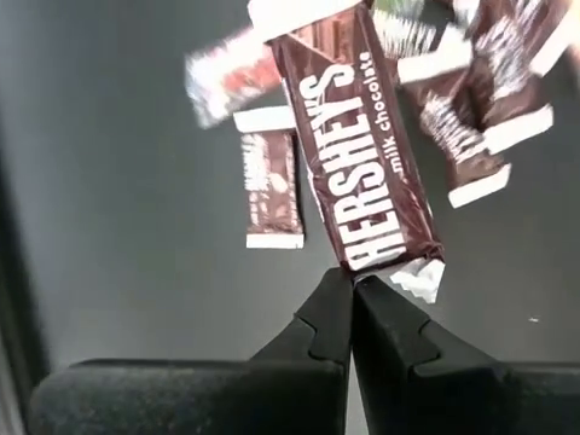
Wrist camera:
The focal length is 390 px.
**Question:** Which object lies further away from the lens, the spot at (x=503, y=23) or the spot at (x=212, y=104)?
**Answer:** The spot at (x=212, y=104).

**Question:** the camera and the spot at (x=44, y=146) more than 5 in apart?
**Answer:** Yes.

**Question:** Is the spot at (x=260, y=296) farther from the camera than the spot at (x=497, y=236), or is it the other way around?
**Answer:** The spot at (x=260, y=296).

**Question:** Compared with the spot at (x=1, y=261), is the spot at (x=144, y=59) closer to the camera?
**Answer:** Yes.

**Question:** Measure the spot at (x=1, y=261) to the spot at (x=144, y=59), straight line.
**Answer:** Roughly 7.1 in.

